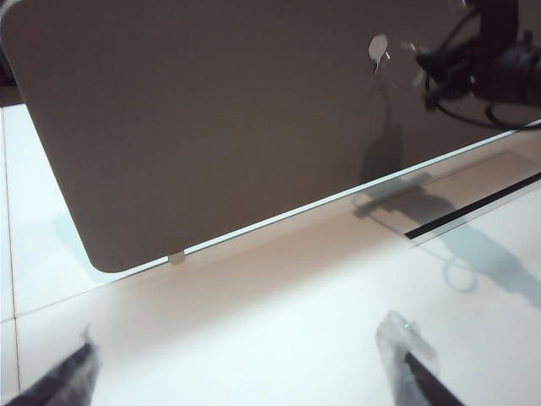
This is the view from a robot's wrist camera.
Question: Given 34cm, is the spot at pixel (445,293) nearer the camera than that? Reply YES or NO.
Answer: NO

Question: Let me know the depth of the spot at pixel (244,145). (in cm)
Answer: 47.8cm

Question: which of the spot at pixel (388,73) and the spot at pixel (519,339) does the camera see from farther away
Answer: the spot at pixel (388,73)

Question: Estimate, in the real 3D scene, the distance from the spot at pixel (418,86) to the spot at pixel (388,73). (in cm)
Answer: 7.6cm

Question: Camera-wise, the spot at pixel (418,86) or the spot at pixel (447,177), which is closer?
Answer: the spot at pixel (418,86)

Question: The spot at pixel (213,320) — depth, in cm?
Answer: 46.2cm

